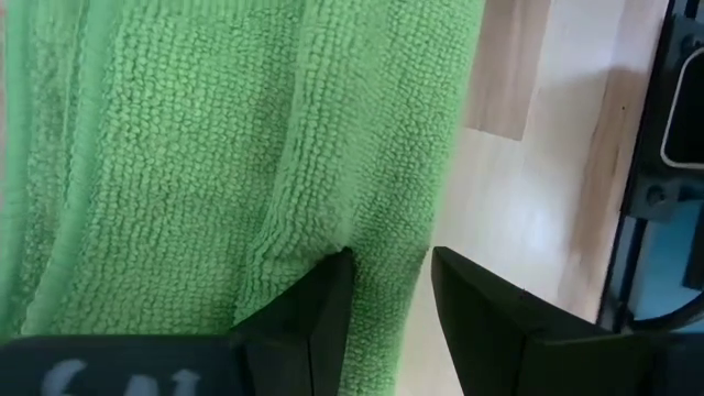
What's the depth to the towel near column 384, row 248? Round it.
About 11 centimetres.
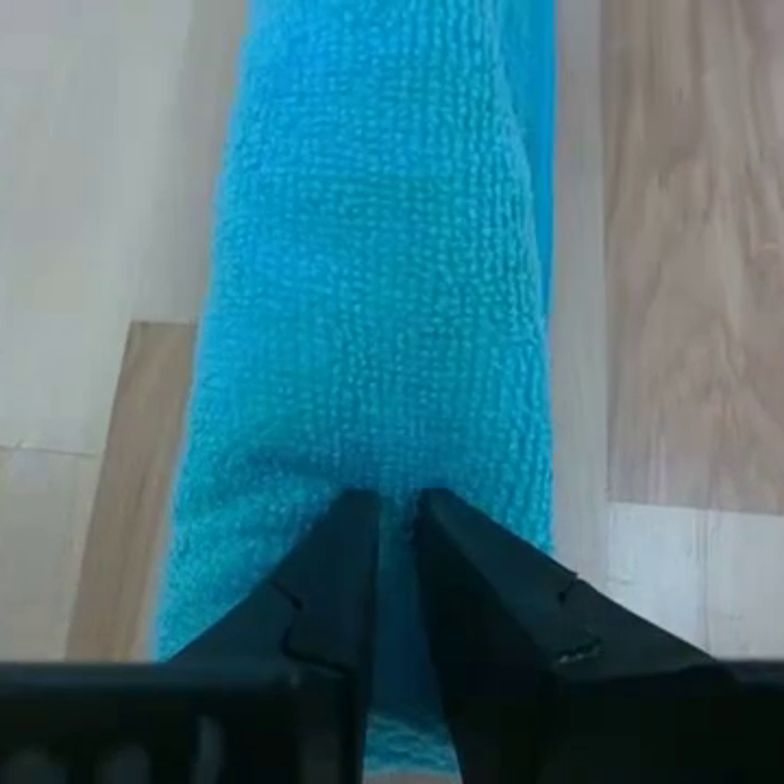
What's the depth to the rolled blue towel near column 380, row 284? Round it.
About 12 centimetres.
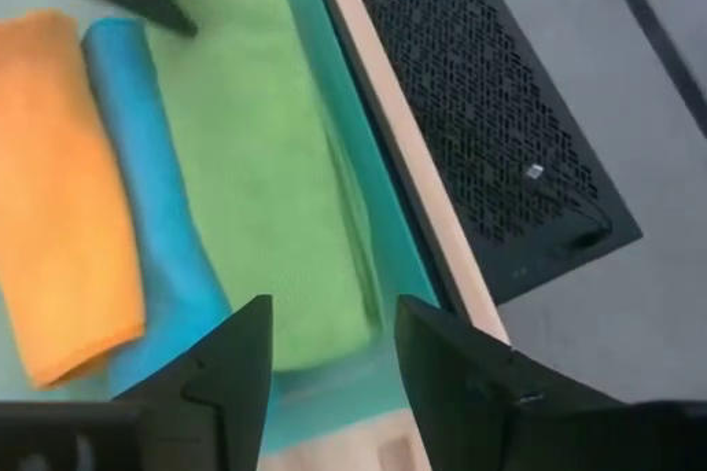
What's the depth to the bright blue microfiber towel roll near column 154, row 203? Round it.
About 23 centimetres.
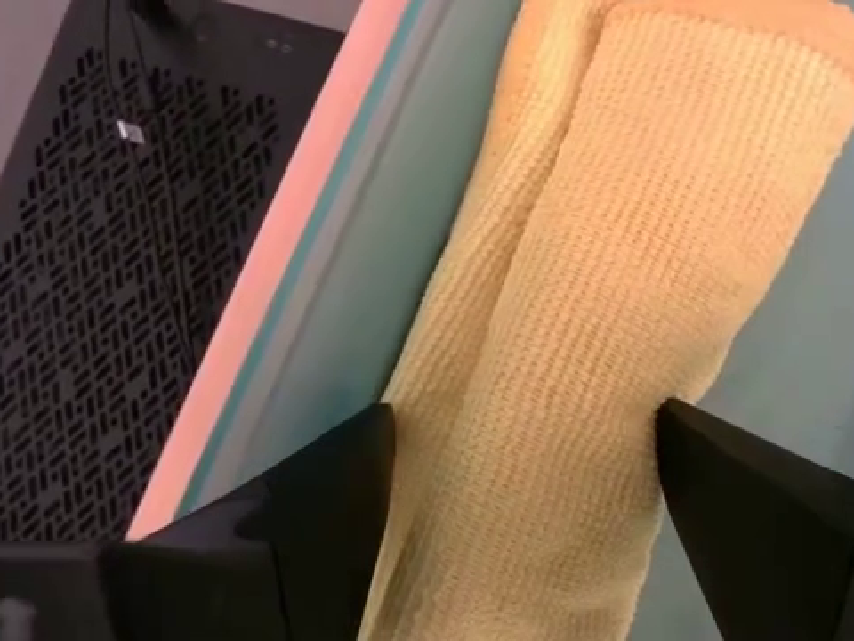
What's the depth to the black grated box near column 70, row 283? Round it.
About 39 centimetres.
